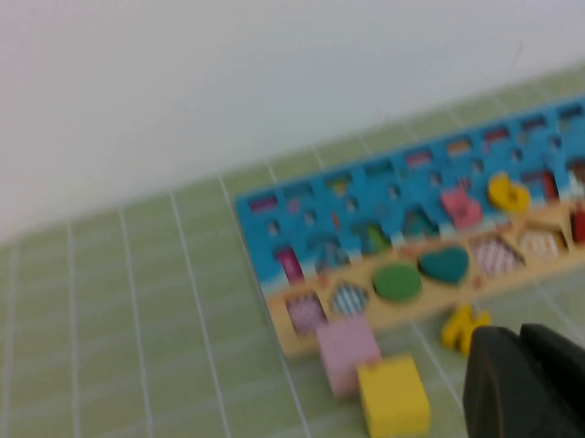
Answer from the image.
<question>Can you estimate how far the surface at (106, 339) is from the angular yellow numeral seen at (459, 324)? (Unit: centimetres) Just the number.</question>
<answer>27.0</answer>
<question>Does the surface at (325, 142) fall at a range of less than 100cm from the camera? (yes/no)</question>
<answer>Yes.</answer>
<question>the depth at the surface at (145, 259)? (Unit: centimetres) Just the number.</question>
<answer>51.2</answer>
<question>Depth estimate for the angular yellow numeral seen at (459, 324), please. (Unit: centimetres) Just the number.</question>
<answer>38.2</answer>
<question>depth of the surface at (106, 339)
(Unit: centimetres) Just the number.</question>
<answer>45.4</answer>
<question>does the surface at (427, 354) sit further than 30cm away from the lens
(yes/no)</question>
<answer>Yes.</answer>
